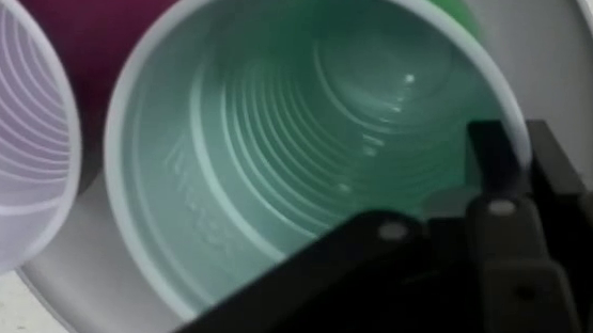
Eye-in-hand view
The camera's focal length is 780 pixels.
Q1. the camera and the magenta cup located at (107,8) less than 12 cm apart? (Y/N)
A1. N

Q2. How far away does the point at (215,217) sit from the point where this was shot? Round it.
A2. The estimated depth of the point at (215,217) from the camera is 21 cm.

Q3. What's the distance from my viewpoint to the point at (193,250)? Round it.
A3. Relative to the camera, the point at (193,250) sits at a depth of 20 cm.

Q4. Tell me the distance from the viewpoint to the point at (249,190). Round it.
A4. The camera sees the point at (249,190) at a depth of 22 cm.

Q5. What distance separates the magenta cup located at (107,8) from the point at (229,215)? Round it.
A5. In the real scene, the magenta cup located at (107,8) and the point at (229,215) are separated by 7 cm, point to point.

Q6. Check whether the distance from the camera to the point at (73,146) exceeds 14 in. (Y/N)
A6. N

